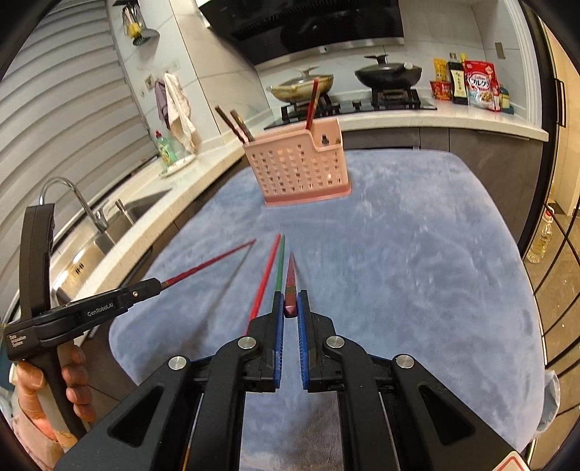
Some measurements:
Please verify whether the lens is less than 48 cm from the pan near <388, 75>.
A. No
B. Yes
A.
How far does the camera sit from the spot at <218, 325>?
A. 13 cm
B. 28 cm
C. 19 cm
B.
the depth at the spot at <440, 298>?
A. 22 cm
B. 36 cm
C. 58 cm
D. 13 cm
A.
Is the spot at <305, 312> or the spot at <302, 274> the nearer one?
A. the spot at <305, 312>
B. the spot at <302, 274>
A.
